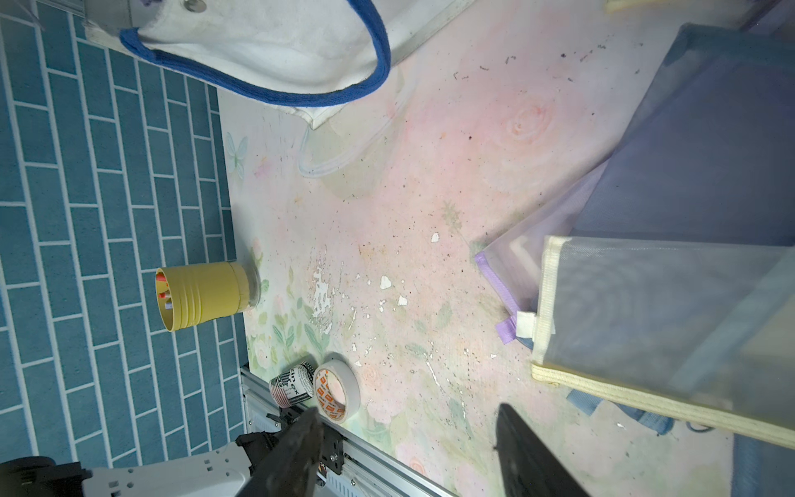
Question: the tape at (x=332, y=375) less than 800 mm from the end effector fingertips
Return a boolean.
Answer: True

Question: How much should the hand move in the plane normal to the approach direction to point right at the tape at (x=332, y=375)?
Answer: Left by 113 mm, then down by 274 mm

